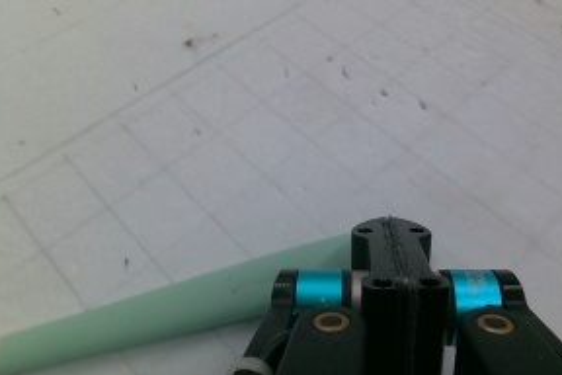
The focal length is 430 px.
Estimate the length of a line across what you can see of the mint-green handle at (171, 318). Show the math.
True span ≈ 1.4 cm
Opposite edges: (162, 289), (177, 337)
Span in pixels = √((177 - 162)² + (337 - 289)²) = 50 px
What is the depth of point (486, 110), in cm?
14.6
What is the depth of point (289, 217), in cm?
12.5
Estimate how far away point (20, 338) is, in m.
0.105
